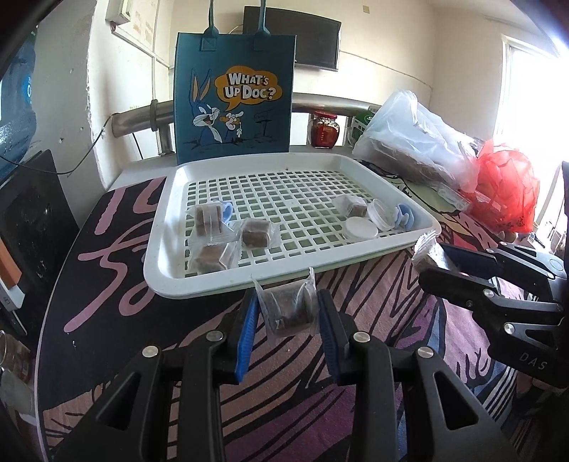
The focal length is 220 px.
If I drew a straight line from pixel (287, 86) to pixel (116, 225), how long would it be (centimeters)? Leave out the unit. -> 42.0
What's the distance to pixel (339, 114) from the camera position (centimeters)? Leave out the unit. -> 56.9
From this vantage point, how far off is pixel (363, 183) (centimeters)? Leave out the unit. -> 34.2
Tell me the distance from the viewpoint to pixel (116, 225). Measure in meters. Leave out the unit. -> 0.233
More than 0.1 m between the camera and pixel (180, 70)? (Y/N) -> Y
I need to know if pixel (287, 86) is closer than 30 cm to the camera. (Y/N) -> N
